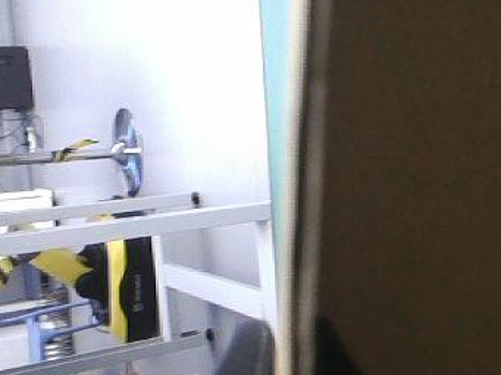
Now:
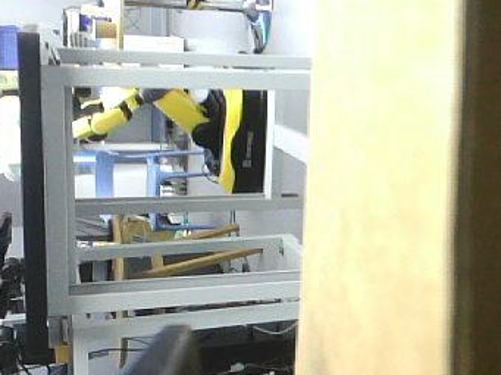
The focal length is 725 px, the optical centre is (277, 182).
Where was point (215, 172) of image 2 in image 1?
[104, 322]
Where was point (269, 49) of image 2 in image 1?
[144, 189]
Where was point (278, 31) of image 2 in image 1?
[151, 171]
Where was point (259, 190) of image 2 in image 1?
[155, 334]
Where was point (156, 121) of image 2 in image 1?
[30, 277]
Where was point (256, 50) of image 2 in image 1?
[130, 193]
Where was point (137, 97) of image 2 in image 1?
[11, 259]
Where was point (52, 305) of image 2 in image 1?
out of view
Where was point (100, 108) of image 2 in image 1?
out of view
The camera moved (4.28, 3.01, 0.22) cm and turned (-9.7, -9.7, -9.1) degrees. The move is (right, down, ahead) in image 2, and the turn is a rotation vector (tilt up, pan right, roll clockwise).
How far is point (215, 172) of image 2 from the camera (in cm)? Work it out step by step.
In image 1: (104, 322)
Lens distortion: small
With the camera's turn undone = (104, 322) rotated by (9.7, 9.7, 9.1) degrees = (222, 178)
Disparity in x = 222 − 215 = 7 px, too small to triangulate
Estimated depth ≈ 381.3 cm
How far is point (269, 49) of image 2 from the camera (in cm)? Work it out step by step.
In image 1: (144, 189)
Lens distortion: small
With the camera's turn undone = (144, 189) rotated by (9.7, 9.7, 9.1) degrees = (277, 55)
Disparity in x = 277 − 269 = 8 px, too small to triangulate
Estimated depth ≈ 362.6 cm
